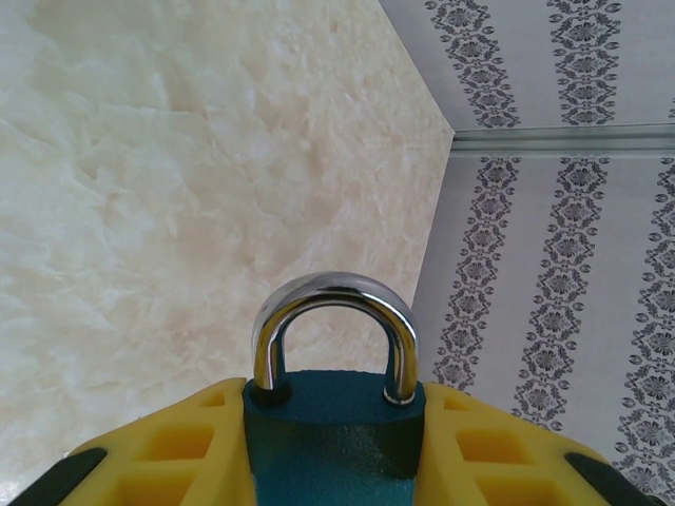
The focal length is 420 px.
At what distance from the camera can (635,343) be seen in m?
0.575

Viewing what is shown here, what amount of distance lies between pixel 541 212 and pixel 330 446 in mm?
715

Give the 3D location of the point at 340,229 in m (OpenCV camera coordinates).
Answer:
(0.011, -0.032, 0.488)

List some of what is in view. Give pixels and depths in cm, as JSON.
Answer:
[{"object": "patterned wall", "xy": [570, 317], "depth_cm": 62.6}, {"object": "chrome shackle", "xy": [333, 287], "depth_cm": 7.6}]

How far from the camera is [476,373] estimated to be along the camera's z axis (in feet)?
2.214

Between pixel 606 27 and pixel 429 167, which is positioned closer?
pixel 606 27

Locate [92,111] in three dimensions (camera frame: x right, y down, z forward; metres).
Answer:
(-0.146, -0.089, 0.252)

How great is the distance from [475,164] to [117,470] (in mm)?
800

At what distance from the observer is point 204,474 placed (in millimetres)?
58

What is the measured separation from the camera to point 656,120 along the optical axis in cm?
60.0

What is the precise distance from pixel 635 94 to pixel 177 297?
640mm

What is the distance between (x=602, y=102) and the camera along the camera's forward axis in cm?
59.5

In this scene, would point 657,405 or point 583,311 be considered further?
point 583,311

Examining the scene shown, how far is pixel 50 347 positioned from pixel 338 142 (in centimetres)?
33.2

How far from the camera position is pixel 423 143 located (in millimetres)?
641

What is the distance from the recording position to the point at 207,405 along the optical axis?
0.080 m

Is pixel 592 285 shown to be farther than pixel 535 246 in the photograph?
No

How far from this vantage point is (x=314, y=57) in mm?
411
